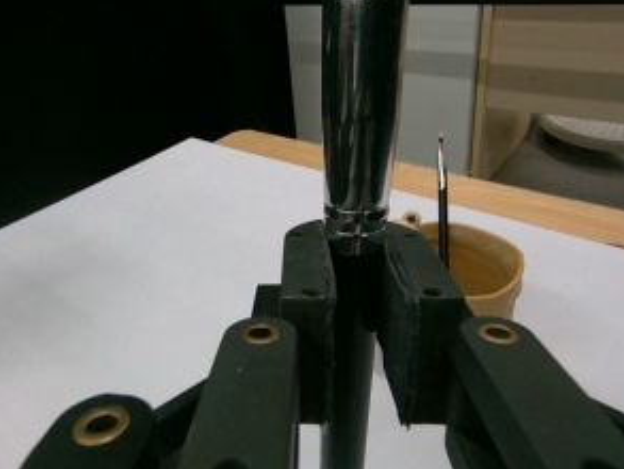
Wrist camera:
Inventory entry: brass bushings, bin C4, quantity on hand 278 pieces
**Question:** Please tell me the depth of the point at [384, 94] as seen from the camera. Measure in centimeters. Use a full sentence.
**Answer:** The point at [384, 94] appears at a camera distance of 7cm.

**Question:** Could you check which is nearer to the camera, the point at [554, 124] or the point located at [360, 116]? Use a full sentence.
**Answer:** Comparing how far the point at [554, 124] and the point located at [360, 116] are from the camera, the nearer is the point located at [360, 116].

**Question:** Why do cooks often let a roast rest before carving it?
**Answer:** Resting helps the meat hold on to its juices when it is cut.

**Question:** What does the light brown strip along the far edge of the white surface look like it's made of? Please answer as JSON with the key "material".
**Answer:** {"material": "wood"}

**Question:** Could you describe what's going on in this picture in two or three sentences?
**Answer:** A black robotic gripper is holding an upright rod-like object with a shiny silver upper part and a dark lower part. Behind it, a tan cup with a thin dark stick with a silvery tip stands on a white surface. The surface has a light brown edge along the back, with a dark area at the left and pale panels beyond.

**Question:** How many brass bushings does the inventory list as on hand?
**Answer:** 278 pieces

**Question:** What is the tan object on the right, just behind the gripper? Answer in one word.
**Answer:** Cup

